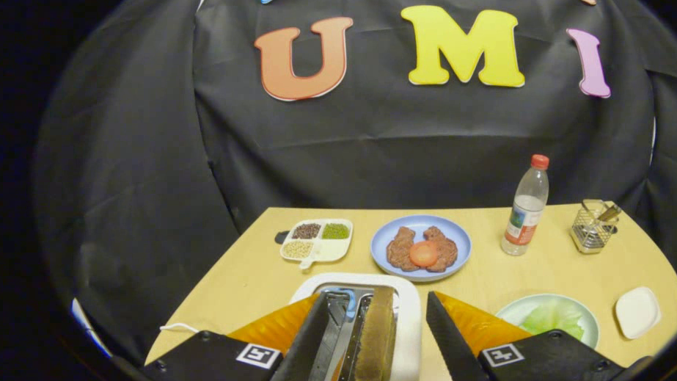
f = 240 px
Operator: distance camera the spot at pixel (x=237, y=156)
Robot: 80 centimetres
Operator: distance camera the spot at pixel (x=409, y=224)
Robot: 53 centimetres
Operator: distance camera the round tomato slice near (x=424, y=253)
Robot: 41 centimetres
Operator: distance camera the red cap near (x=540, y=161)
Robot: 28 centimetres
